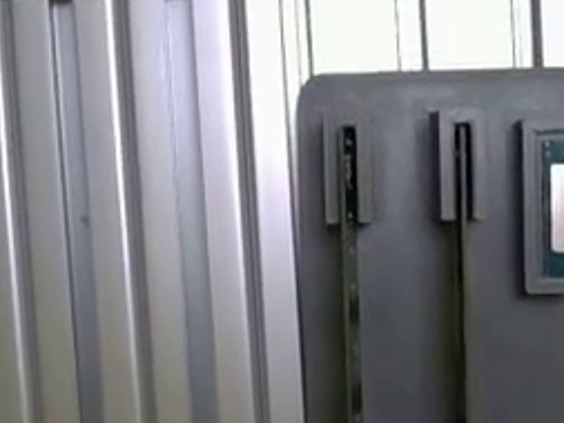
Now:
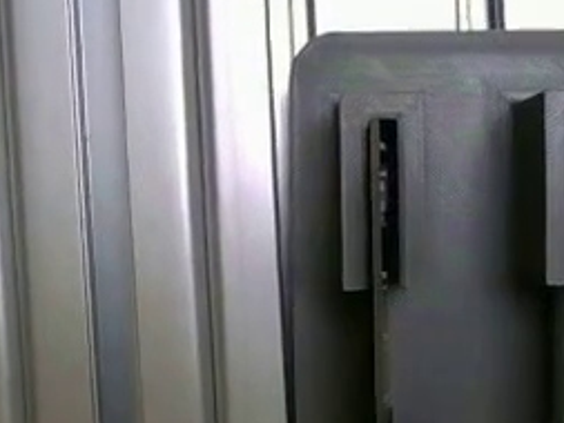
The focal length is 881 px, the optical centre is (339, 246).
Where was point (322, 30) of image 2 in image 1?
[316, 73]
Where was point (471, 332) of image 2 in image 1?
[407, 254]
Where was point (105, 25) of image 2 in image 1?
[185, 73]
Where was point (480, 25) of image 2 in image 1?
[413, 68]
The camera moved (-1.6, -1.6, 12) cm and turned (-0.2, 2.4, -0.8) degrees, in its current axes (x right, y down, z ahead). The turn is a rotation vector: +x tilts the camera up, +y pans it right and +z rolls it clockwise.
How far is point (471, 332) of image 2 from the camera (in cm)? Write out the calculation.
Same point in image 1: (407, 254)
Lens distortion: small
Without the rotation = (407, 254) rotated by (0.2, -2.4, 0.8) degrees = (370, 252)
Parallax in x = 370 - 471 = -101 px
Pixels from centre = 370 - 339 = 31 px
Depth = (focal length × move right - pixels from centre × move ahead) / parallax = (881 × (-1.6) - 31 × 12) / (-101) = (-1409.6 - 372) / (-101) = -1781.6 / (-101) = 17.6 cm
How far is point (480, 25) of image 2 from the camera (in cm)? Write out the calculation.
Same point in image 1: (413, 68)
Lens distortion: small
Without the rotation = (413, 68) rotated by (0.2, -2.4, 0.8) degrees = (378, 66)
Parallax in x = 378 - 480 = -102 px
Pixels from centre = 378 - 339 = 39 px
Depth = (focal length × move right - pixels from centre × move ahead) / parallax = (881 × (-1.6) - 39 × 12) / (-102) = (-1409.6 - 468) / (-102) = -1877.6 / (-102) = 18.4 cm
